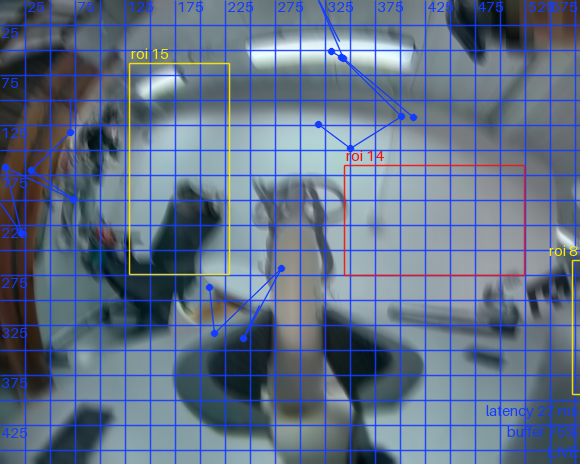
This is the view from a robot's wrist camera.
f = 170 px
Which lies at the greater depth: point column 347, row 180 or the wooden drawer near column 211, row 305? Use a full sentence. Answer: Comparing the wooden drawer near column 211, row 305 and point column 347, row 180, the more distant object is point column 347, row 180.
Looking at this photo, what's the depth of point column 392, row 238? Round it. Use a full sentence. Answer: In camera coordinates, point column 392, row 238 has a depth of 1.00 m.
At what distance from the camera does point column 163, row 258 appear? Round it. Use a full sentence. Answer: The z-distance from the camera to point column 163, row 258 is 1.17 m.
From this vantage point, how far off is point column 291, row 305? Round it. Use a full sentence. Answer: The distance from the camera to point column 291, row 305 is 0.10 m.
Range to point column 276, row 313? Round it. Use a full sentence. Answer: In this image, the depth of point column 276, row 313 is roughly 0.10 m.
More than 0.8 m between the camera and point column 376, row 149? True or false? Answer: True
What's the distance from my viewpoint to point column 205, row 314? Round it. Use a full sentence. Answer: The z-distance from the camera to point column 205, row 314 is 0.65 m.
